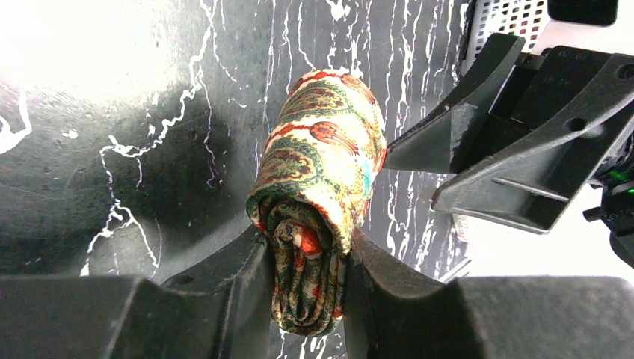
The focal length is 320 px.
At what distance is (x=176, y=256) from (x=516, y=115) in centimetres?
22.9

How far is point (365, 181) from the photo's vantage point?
0.114m

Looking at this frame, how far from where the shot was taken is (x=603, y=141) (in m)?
0.169

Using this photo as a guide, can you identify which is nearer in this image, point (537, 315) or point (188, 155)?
point (537, 315)

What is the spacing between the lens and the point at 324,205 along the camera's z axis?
0.092 meters

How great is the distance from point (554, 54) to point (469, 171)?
0.104 metres

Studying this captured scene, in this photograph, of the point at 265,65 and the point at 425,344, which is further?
the point at 265,65

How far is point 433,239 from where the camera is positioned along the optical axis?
508 millimetres

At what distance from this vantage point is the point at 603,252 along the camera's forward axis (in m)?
0.567

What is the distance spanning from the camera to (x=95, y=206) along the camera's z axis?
140 mm

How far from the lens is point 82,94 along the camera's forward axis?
13.0 centimetres

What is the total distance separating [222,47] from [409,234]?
1.121 ft

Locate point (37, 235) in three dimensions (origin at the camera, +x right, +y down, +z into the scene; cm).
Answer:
(-10.8, 2.1, 12.6)

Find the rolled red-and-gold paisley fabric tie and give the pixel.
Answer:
(320, 161)

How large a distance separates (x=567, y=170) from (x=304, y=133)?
16.6cm

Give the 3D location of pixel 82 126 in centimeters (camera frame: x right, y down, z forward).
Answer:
(-9.4, -2.3, 13.2)

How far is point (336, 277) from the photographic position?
0.256 feet

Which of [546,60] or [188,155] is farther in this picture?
[546,60]
